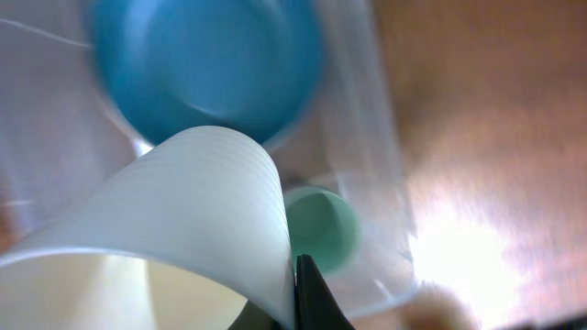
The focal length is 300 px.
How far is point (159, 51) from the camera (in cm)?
30.1
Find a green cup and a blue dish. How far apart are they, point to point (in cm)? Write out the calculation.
Green cup: pixel (323, 223), depth ≈ 34.9 cm
Blue dish: pixel (208, 62), depth ≈ 31.2 cm
Difference in the image plane ≈ 21.5 cm
Depth difference = 34.9 − 31.2 = 3.7 cm
Straight-line distance = √(difference in the image plane² + depth difference²) = √(21.5² + 3.7²) = 21.8 cm
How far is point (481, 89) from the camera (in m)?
0.382
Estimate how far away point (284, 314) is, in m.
0.062
